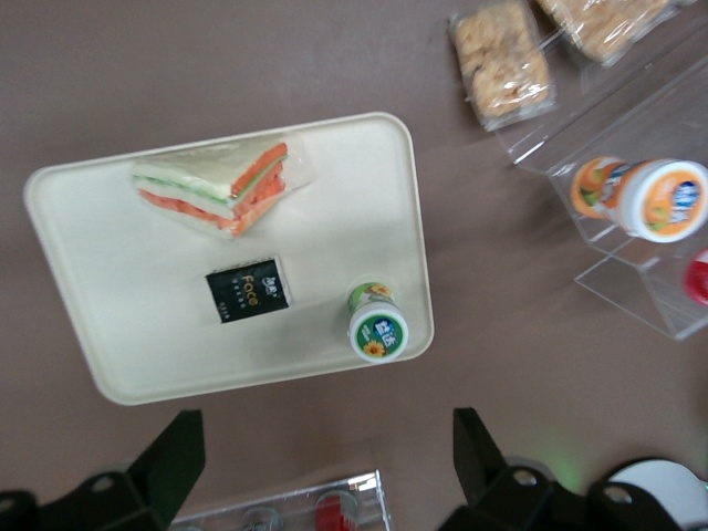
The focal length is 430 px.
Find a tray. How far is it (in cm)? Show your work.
Pixel: (122, 254)
Edges: (60, 292), (423, 230)
Size in pixels = sqrt((423 - 60)**2 + (292 - 230)**2) = 368 px
Real size ~ 38.7 cm
Depth = focal length * real size / size in pixels = 430 * 38.7 / 368 = 45.2 cm
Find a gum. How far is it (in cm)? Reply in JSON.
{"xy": [377, 323], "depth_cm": 38.7}
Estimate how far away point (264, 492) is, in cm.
53.5
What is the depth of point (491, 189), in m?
0.44
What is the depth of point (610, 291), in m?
0.48
